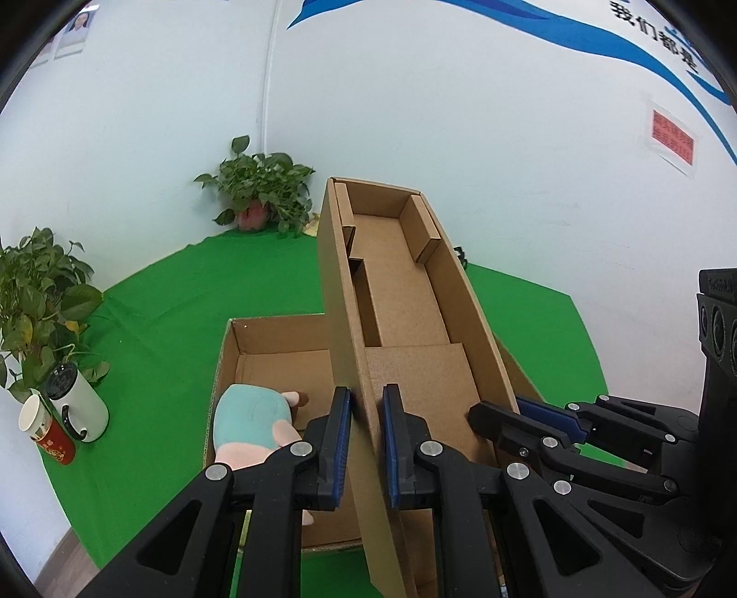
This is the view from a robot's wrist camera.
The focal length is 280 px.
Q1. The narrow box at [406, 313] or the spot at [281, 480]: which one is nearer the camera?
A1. spot at [281, 480]

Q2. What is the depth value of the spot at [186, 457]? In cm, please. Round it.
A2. 30

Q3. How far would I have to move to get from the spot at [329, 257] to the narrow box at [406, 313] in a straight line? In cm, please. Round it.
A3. 6

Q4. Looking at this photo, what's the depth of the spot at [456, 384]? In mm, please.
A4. 145

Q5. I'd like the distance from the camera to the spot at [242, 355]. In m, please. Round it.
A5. 0.46

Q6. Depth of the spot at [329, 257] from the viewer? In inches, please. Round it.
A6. 6

